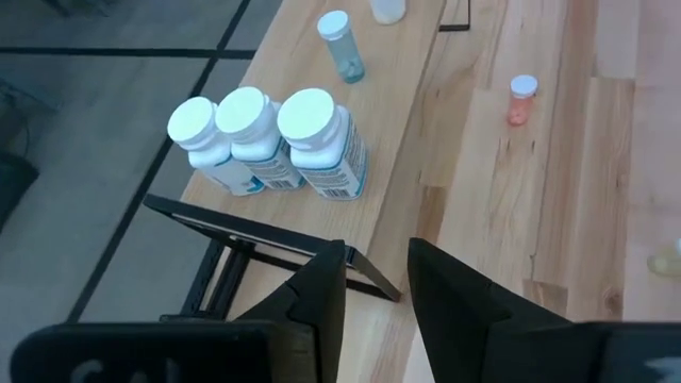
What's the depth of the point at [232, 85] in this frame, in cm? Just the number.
176.3

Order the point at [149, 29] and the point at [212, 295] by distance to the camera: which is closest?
point at [212, 295]

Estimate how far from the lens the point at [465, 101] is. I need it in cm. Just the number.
45.5

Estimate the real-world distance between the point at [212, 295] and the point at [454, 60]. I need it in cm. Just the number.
45.7

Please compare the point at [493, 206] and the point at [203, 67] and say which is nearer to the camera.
point at [493, 206]

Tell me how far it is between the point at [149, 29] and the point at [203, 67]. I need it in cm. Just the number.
68.7

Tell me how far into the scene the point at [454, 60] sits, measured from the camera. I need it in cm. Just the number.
48.9

